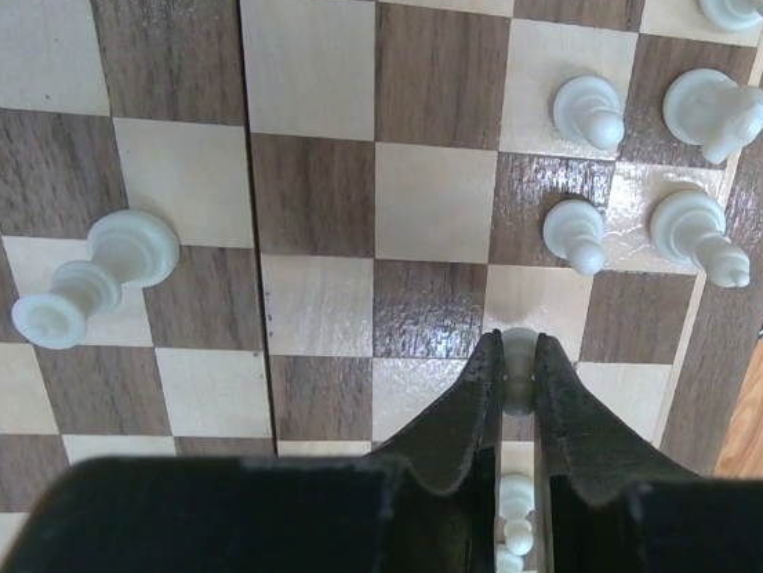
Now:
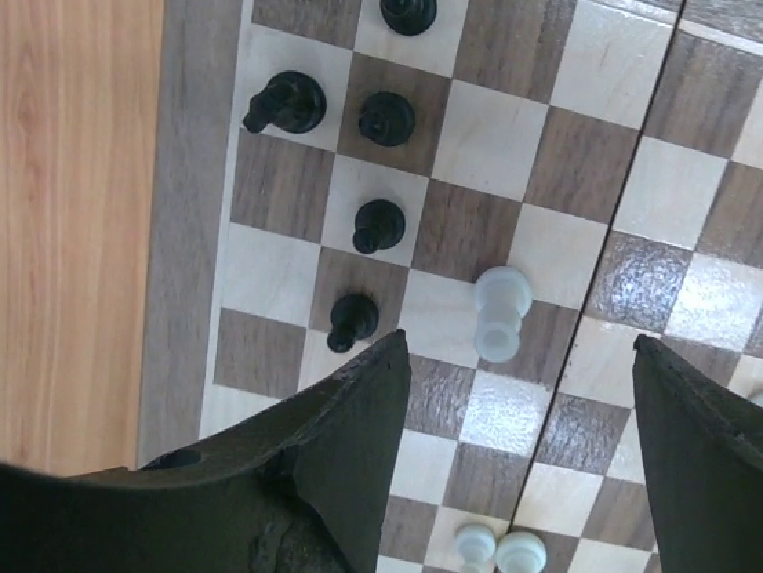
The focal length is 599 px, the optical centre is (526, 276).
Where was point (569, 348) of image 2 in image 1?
[260, 299]
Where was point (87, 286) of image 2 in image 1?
out of view
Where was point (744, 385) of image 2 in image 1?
[504, 306]
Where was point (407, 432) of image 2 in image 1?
[104, 438]
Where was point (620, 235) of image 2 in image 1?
[265, 138]
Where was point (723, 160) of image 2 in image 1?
[369, 4]
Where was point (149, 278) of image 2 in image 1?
out of view
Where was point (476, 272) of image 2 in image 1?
[90, 225]
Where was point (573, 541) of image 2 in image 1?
hidden
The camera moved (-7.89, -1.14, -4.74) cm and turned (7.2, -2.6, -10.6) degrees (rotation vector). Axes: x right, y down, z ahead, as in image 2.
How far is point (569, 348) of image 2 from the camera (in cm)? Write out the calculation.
Match in image 1: (260, 299)
Lens distortion: small
Corrected for the turn = (260, 299) rotated by (-7.2, 2.6, 10.6) degrees = (283, 327)
Disparity in x = 283 - 569 = -286 px
Pixels from centre = 283 - 526 = -243 px
Depth = (focal length * move right - pixels from centre * move ahead) / disparity = (599 * (-7.89) - (-243) * (-4.74)) / (-286) = (-4726.11 - 1151.82) / (-286) = -5877.93 / (-286) = 20.6 cm
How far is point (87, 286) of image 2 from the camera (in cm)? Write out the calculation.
Match in image 1: out of view, so can't triangulate
Depth by eye ≈ 22.4 cm
